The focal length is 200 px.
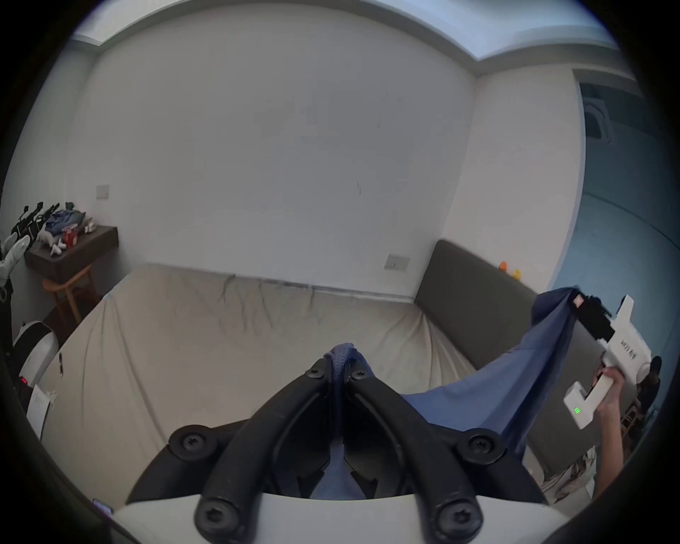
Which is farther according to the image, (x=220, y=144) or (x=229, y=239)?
(x=229, y=239)

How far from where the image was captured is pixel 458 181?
1163 millimetres

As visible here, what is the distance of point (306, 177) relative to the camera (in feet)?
3.281

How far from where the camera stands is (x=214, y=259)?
42.50 inches

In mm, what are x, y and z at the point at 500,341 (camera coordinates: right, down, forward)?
(752, 322, 712)

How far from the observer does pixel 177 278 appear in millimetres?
933

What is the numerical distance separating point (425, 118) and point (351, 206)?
2.490ft

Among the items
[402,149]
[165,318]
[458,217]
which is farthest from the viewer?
[458,217]

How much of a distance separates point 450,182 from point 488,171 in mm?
293

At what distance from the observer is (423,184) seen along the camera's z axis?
1.133 m

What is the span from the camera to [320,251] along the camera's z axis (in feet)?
3.943

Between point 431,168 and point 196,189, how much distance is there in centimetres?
141.9

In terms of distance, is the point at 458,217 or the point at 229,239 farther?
the point at 458,217

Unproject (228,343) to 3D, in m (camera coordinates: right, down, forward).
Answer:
(-0.443, 0.283, 0.694)

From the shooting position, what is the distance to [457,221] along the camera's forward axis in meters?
1.169

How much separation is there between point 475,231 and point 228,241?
4.809 feet

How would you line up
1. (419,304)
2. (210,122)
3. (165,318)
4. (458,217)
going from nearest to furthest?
(165,318)
(210,122)
(458,217)
(419,304)

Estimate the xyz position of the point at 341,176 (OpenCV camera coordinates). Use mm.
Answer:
(6, -532, 1036)

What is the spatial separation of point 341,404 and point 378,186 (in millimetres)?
1180

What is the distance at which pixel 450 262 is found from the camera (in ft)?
3.750

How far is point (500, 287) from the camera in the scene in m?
0.767

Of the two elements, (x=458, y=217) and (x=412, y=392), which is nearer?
(x=412, y=392)

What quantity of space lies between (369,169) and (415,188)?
32.2cm
